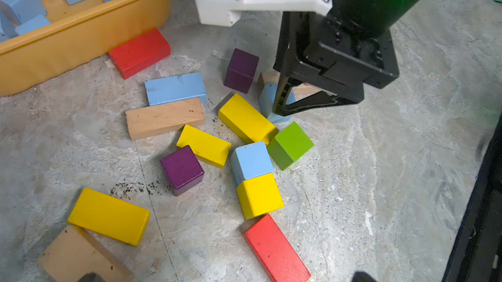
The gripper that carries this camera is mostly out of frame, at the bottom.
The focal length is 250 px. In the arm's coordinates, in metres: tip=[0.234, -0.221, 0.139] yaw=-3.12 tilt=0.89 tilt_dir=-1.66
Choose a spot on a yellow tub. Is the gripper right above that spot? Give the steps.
Yellow tub: at (47, 67)
Where the gripper would land: (205, 266)
Error right in the image ≈ -0.156 m
Error up in the image ≈ 0.162 m
Image right, in the arm's axes = (cos(yaw), sin(yaw)) = (cos(-3.12), sin(-3.12)) = (-1.000, -0.022)
Image up, in the arm's axes = (-sin(yaw), cos(yaw)) = (0.022, -1.000)
Move = error right × image right + error up × image up = -0.156 × (-1.000, -0.022) + 0.162 × (0.022, -1.000) = (0.160, -0.159) m
Target = tip + move = (0.234, -0.221) + (0.160, -0.159) = (0.394, -0.380) m
Length of the move = √(0.160² + (-0.159)²) = 0.226 m
Lined up (within 0.02 m)? 0.226 ≥ 0.02, so no
